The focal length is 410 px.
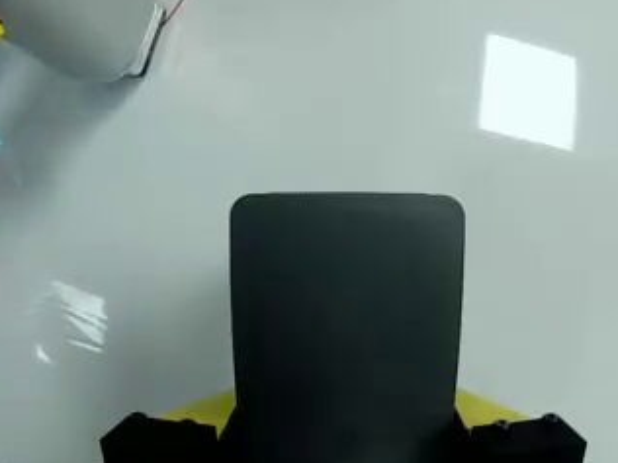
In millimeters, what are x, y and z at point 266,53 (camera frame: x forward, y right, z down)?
(168, -19, -78)

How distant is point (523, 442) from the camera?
0.066 metres

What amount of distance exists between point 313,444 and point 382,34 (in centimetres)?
15.7

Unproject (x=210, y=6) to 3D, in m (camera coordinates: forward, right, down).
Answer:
(0.171, -0.048, -0.106)

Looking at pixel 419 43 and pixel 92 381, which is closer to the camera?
pixel 419 43

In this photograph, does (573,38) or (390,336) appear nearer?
(390,336)

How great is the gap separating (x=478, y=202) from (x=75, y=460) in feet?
0.846

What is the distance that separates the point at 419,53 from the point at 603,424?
0.201 m

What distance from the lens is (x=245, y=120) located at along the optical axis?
17.0cm

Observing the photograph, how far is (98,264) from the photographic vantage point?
0.181 metres

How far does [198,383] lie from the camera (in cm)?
17.6

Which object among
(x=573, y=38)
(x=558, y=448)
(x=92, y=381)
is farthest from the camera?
(x=92, y=381)

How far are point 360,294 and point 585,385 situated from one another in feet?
0.497

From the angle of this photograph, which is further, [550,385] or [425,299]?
[550,385]

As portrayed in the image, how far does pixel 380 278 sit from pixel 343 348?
0.64 inches

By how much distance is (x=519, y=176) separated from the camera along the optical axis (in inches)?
6.12

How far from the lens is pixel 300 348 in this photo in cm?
8.2

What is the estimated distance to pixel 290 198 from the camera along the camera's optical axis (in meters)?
0.082

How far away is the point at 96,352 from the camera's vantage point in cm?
18.2

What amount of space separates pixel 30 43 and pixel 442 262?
147mm

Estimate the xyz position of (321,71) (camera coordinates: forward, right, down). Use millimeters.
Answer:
(165, 5, -68)

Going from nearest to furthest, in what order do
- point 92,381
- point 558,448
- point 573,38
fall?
point 558,448 < point 573,38 < point 92,381

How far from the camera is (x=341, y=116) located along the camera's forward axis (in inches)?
6.47
